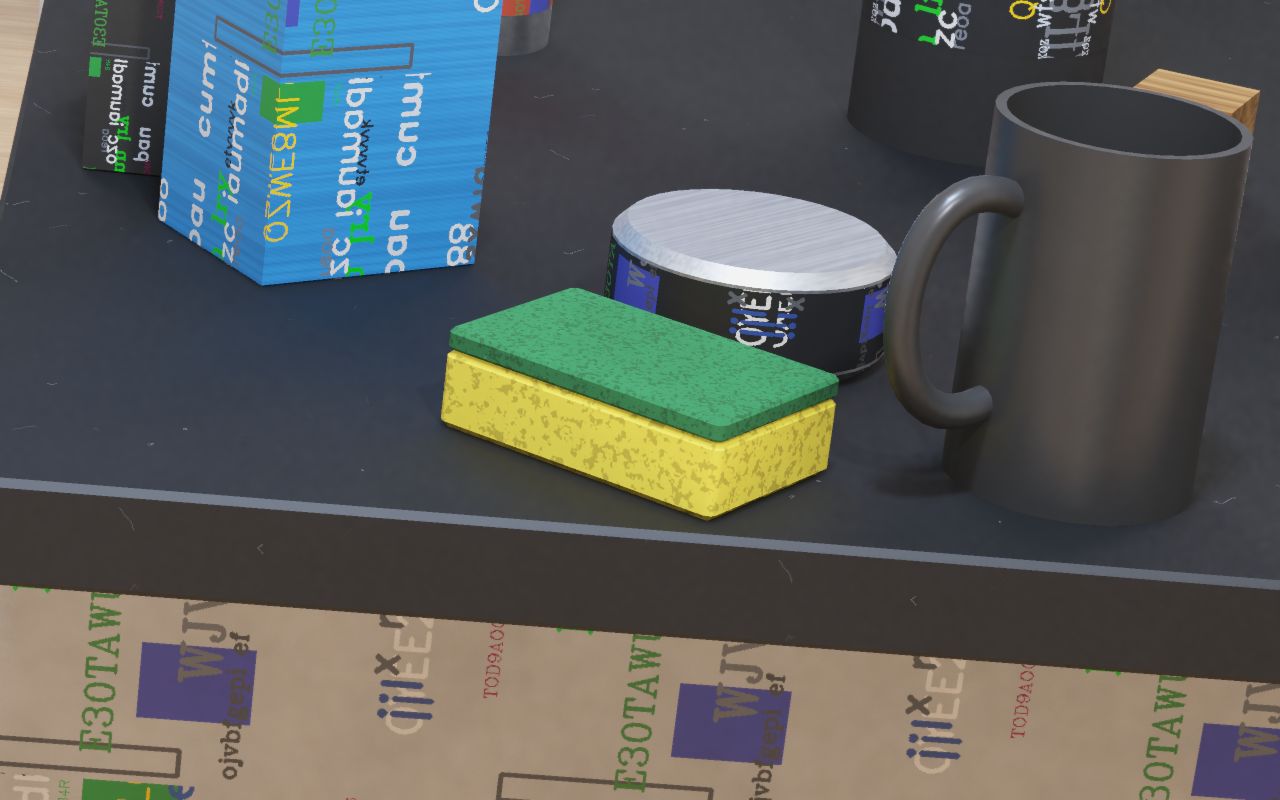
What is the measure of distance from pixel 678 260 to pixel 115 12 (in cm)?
22.1

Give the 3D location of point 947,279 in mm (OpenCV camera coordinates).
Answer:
(97, -38, 1341)

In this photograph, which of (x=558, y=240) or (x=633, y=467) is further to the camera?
(x=558, y=240)

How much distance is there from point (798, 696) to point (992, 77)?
50.7cm

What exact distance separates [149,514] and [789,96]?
48.4cm

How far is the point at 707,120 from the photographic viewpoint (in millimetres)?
1481

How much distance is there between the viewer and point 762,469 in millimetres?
1132

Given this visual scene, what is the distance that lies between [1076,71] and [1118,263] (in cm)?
35.2

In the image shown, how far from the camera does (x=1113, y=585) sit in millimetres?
1123

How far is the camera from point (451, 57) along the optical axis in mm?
1266

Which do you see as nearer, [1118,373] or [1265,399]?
[1118,373]

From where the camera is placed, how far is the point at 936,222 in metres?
1.119

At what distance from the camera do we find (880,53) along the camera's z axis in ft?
4.835

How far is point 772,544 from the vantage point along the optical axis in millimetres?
1112

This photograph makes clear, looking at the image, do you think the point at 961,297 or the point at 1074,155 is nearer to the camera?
the point at 1074,155

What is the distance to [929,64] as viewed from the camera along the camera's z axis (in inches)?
57.45

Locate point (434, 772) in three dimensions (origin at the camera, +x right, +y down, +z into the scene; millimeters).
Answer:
(-92, 167, 1896)
